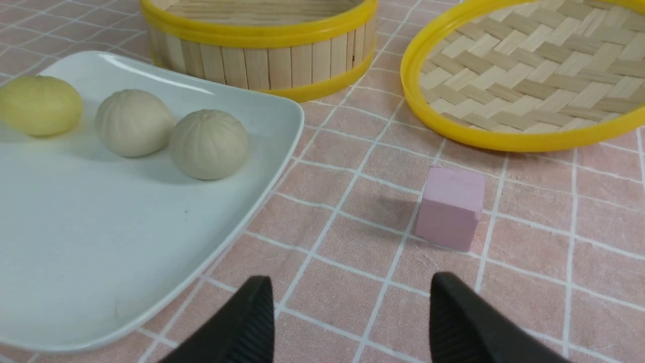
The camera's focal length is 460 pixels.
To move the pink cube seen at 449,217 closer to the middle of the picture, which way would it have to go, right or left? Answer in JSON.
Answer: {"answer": "left"}
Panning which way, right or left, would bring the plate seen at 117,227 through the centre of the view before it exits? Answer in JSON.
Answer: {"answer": "left"}
